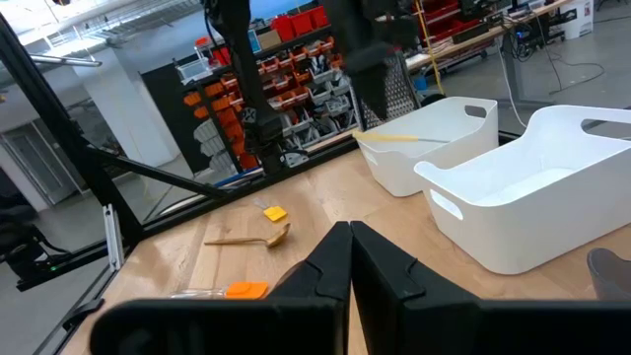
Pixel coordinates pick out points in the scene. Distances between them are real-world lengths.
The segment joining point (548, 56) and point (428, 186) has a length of 419.1 cm.
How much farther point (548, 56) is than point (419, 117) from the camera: 290.5 cm.
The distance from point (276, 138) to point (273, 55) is 163.7 cm.
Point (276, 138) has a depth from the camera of 74.6 cm.
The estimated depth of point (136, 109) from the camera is 465.4 cm.
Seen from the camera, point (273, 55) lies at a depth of 218.4 cm.
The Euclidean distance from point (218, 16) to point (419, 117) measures 41.0 cm.
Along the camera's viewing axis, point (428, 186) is 34.2 cm out.
